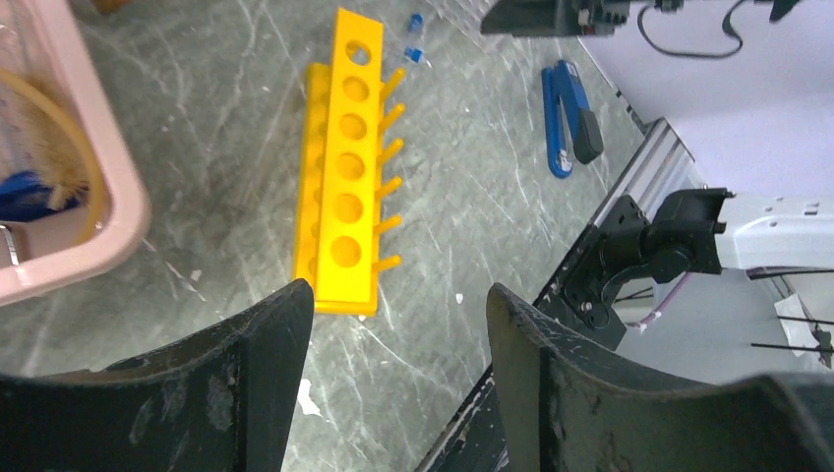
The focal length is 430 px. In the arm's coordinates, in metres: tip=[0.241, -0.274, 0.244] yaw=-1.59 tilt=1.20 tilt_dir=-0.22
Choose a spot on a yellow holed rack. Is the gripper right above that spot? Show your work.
Yellow holed rack: at (339, 225)
Spot straight below the gripper: (279, 323)
Error right in the picture: about 0.019 m
Error up in the picture: about 0.063 m
Picture right, in the arm's axes = (cos(yaw), sin(yaw)) = (cos(-1.59), sin(-1.59)) = (-0.019, -1.000)
Picture up, in the arm's axes = (-sin(yaw), cos(yaw)) = (1.000, -0.019)
Move = error right * picture right + error up * picture up = 0.019 * (-0.019, -1.000) + 0.063 * (1.000, -0.019) = (0.063, -0.020) m
New position = tip + move = (0.241, -0.274) + (0.063, -0.020) = (0.304, -0.294) m
Distance to move = sqrt(0.063^2 + (-0.020)^2) = 0.066 m
Lined up (within 0.02 m)? 0.066 >= 0.02, so no
